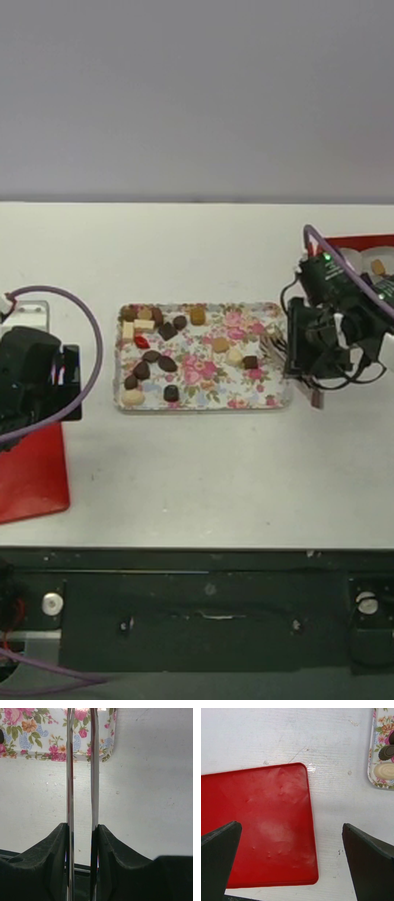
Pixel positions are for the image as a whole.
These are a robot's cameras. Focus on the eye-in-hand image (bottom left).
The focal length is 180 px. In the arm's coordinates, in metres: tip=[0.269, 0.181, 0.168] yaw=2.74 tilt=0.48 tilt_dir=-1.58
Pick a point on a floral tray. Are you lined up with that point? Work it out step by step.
Floral tray: at (32, 754)
Going straight down, the gripper lands at: (101, 775)
Error right in the image: about -0.116 m
Error up in the image: about 0.032 m
Image right, in the arm's axes = (cos(yaw), sin(yaw)) = (cos(2.74), sin(2.74)) = (-0.920, 0.391)
Image up, in the arm's axes = (-sin(yaw), cos(yaw)) = (-0.391, -0.920)
Move = error right * image right + error up * image up = -0.116 * (-0.920, 0.391) + 0.032 * (-0.391, -0.920) = (0.094, -0.075) m
New position = tip + move = (0.269, 0.181) + (0.094, -0.075) = (0.363, 0.106) m
Length of the move = sqrt(0.094^2 + (-0.075)^2) = 0.120 m
Lined up (within 0.02 m)? 0.120 >= 0.02, so no
